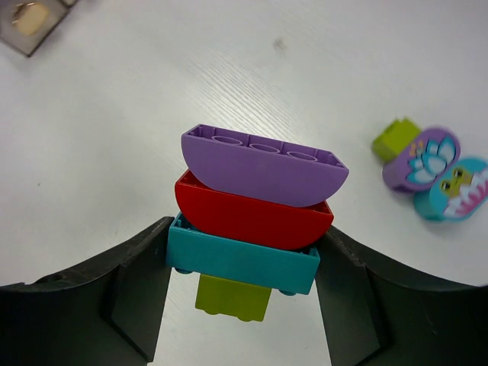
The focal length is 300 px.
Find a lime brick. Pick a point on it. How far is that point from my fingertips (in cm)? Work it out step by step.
Where the fingertips would meet: at (241, 223), depth ≈ 14.9 cm
Lime brick: at (398, 137), depth ≈ 26.3 cm
Forward = object depth - fingertip depth = 26.3 - 14.9 = 11.4 cm
Right of the fingertips ≈ 13.8 cm
Down from the fingertips ≈ -6.0 cm
Total distance = sqrt(forward^2 + right^2 + down^2) = sqrt(11.4^2 + 13.8^2 + (-6.0)^2) = 18.9 cm
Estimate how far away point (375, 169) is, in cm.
29.1
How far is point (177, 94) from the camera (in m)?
0.33
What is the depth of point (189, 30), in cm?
33.8
